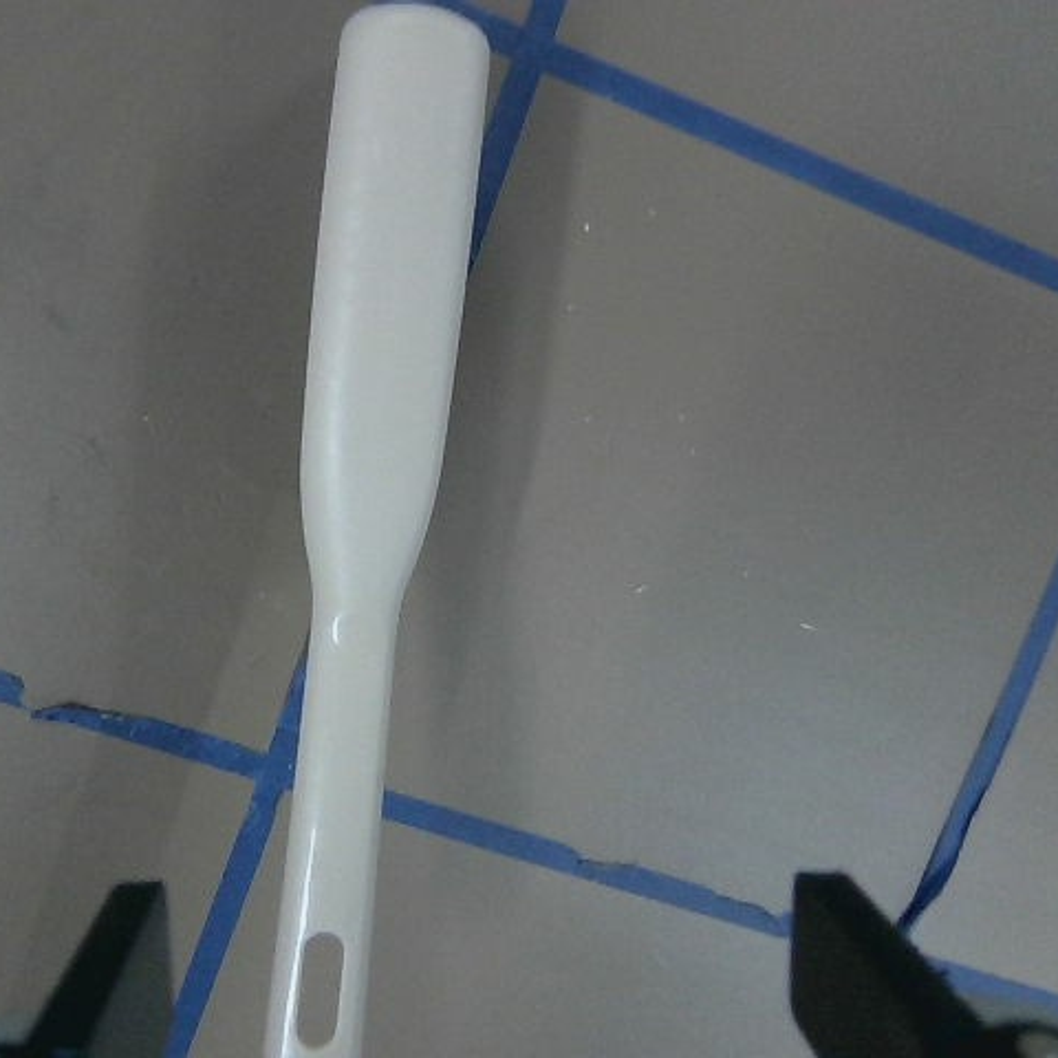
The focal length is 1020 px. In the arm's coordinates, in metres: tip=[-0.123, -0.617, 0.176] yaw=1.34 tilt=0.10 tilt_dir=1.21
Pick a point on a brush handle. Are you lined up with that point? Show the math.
Brush handle: at (411, 67)
Spot straight below the gripper: (387, 656)
Gap right in the picture: about 0.005 m
Gap up in the picture: about 0.163 m
Picture right, in the arm's axes = (cos(yaw), sin(yaw)) = (cos(1.34), sin(1.34)) = (0.229, 0.973)
Picture up, in the arm's axes = (-sin(yaw), cos(yaw)) = (-0.973, 0.229)
Move = gap right * picture right + gap up * picture up = 0.005 * (0.229, 0.973) + 0.163 * (-0.973, 0.229) = (-0.157, 0.042) m
New position = tip + move = (-0.123, -0.617) + (-0.157, 0.042) = (-0.280, -0.575) m
Distance to move = sqrt((-0.157)^2 + 0.042^2) = 0.163 m
Lined up (within 0.02 m)? 0.163 >= 0.02, so no
